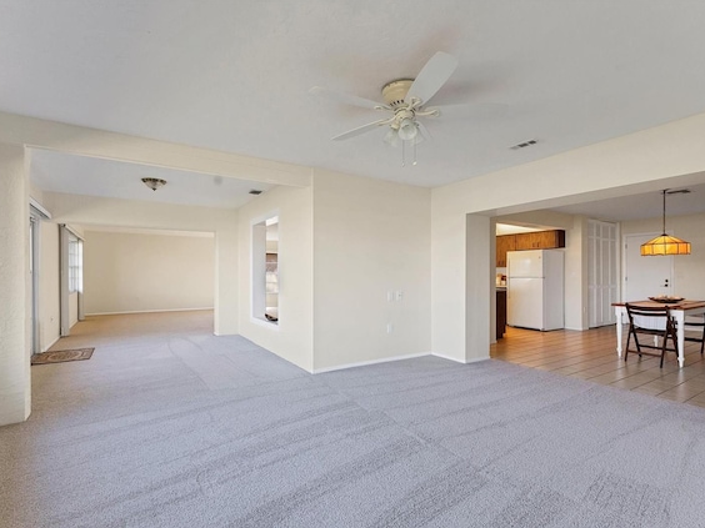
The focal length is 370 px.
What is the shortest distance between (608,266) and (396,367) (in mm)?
6817

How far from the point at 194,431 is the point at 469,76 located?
3.35 m

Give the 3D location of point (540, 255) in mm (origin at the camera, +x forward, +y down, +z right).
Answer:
(7816, -187, 4039)

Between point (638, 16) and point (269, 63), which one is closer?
point (638, 16)

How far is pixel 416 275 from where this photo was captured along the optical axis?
18.3 feet

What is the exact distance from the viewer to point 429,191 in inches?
225

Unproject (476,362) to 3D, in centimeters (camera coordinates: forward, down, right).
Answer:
(511, 137, 174)

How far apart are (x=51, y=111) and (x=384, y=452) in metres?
3.74

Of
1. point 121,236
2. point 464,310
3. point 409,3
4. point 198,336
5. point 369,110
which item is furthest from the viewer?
point 121,236

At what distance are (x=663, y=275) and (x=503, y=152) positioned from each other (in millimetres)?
6954

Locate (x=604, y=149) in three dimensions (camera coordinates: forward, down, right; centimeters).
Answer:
(355, -113, 248)

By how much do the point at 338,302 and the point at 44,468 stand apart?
10.1ft

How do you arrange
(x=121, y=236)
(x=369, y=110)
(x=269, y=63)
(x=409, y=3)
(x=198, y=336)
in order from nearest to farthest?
(x=409, y=3) → (x=269, y=63) → (x=369, y=110) → (x=198, y=336) → (x=121, y=236)

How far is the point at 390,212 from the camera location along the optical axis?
535 cm

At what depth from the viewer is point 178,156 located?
12.7ft

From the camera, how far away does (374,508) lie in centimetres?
202

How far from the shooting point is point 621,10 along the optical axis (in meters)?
1.80

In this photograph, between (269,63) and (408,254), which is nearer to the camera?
(269,63)

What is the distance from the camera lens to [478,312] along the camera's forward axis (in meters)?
5.30

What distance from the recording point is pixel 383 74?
2419 mm

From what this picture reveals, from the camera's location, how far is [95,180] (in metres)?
5.49

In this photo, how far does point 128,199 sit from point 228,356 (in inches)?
137

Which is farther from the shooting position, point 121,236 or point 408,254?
point 121,236
